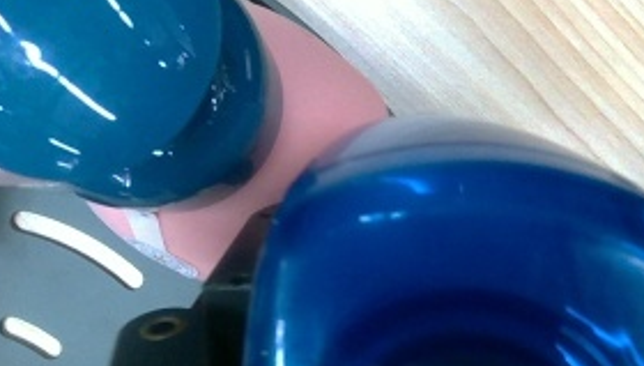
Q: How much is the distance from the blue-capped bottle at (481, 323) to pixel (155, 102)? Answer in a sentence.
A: My estimate is 4.6cm.
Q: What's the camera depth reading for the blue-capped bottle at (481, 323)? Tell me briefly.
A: 6.0cm or so.
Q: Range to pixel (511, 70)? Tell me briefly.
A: Depth: 20.3cm.
